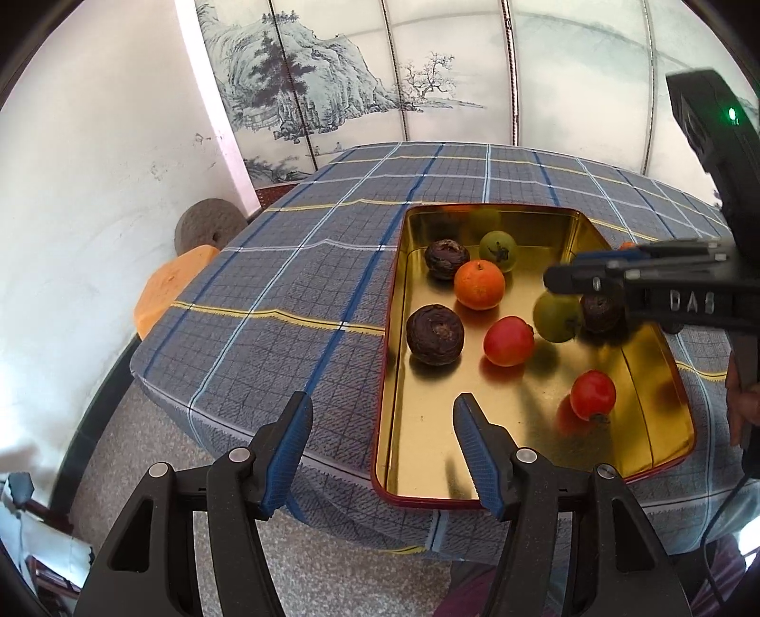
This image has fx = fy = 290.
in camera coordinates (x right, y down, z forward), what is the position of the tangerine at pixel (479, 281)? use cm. 7.1, -2.9, 20.1
